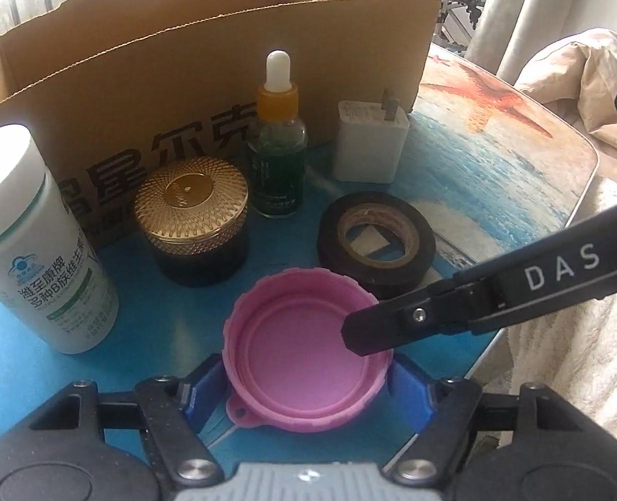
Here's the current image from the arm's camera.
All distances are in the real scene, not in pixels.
Distance between point x=400, y=12 and point x=463, y=394 please Answer: Roughly 22.6cm.
Please determine how far apart point x=192, y=304 and point x=420, y=138 are. Answer: Roughly 21.4cm.
Quick one: depth of point x=445, y=97? Answer: Roughly 33.4cm.
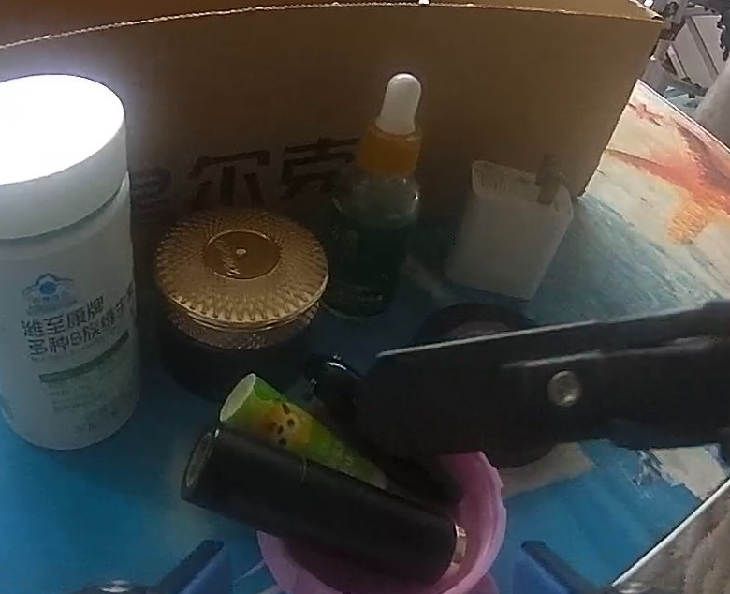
Distance between point x=654, y=103 and point x=148, y=41 please Answer: Roughly 42.6cm.
Please determine how far apart point x=349, y=546 and point x=311, y=541 are. Answer: Roughly 1.0cm.
Quick one: depth of point x=173, y=407? Answer: Roughly 22.4cm.
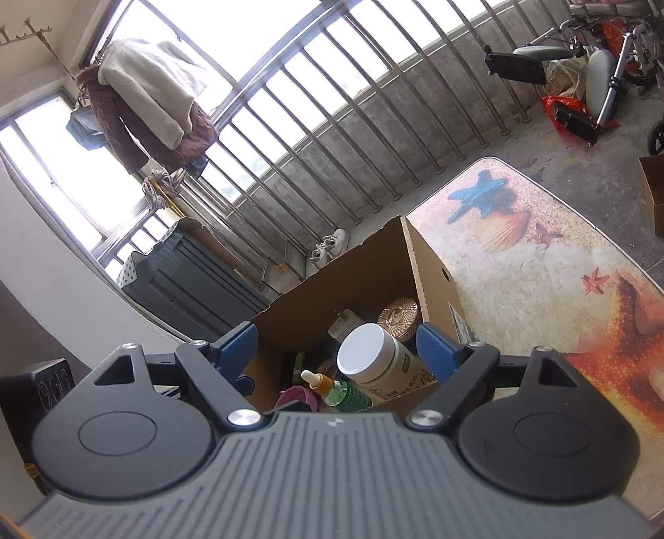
Distance between point x=350, y=168 and point x=396, y=121 please Answer: Roughly 38.0cm.
Please determine how far apart point x=111, y=99 and point x=367, y=246 are. Answer: Roughly 135.2cm.
Quick one: depth of point x=111, y=99? Answer: Roughly 95.8cm.
